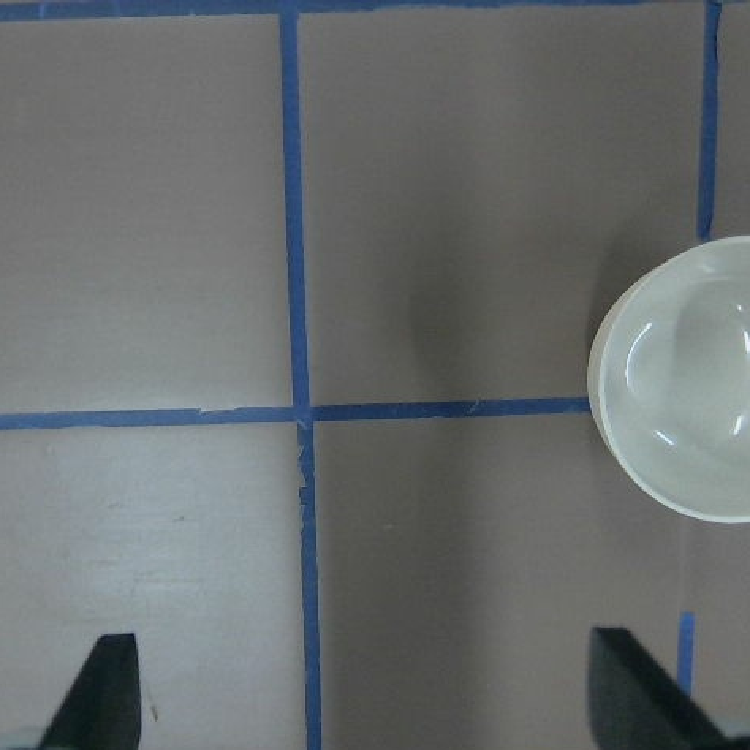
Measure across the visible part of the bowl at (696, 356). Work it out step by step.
Physical size ≈ 14.2 cm
Opposite edges: (695, 247), (695, 516)
Apparent size = 516 − 247 = 269 px
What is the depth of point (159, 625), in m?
0.461
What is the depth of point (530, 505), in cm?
45.5
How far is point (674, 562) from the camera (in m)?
0.461
